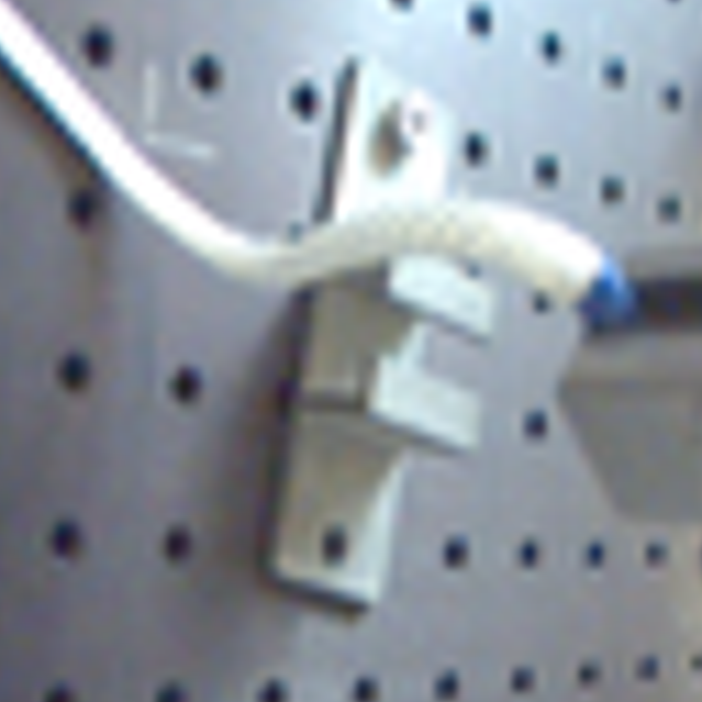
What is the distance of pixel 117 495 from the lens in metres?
0.228

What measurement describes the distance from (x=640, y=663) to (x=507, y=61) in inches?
5.10

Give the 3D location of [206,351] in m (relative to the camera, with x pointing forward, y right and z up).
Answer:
(0.239, -0.030, 0.000)

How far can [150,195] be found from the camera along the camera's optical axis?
8.82 inches

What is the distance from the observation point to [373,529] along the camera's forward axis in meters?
0.259

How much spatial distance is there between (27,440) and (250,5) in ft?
0.275

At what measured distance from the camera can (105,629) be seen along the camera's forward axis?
8.88 inches

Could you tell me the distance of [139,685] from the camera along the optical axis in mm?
230

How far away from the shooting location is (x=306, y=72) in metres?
0.254

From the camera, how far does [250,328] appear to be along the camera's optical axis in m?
0.245

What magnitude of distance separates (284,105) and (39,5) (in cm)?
5.7

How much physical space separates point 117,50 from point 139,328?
0.042 m

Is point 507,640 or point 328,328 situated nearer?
point 328,328

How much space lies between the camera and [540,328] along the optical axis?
11.54 inches

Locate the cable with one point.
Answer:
(172, 206)

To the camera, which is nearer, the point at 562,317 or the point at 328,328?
the point at 328,328

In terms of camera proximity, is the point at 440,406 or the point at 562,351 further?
the point at 562,351

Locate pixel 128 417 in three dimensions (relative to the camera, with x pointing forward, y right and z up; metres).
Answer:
(0.229, -0.044, -0.010)
